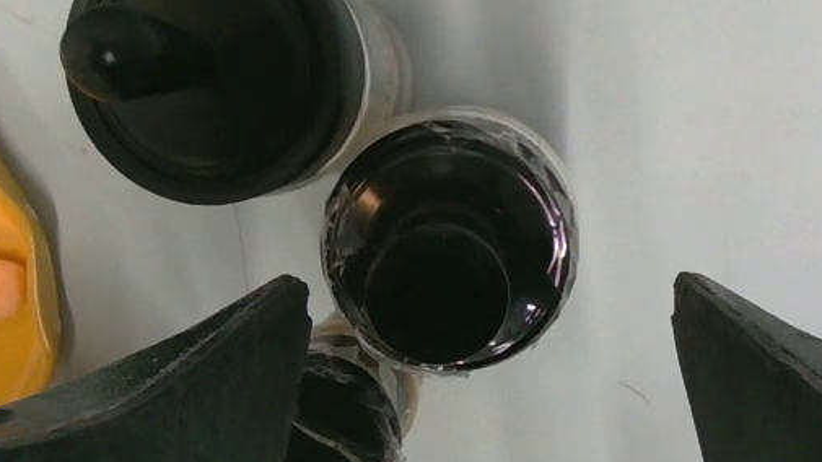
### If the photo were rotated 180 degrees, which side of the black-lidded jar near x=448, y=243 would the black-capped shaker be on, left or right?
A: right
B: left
A

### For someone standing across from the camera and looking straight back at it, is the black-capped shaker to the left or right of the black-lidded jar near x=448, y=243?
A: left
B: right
B

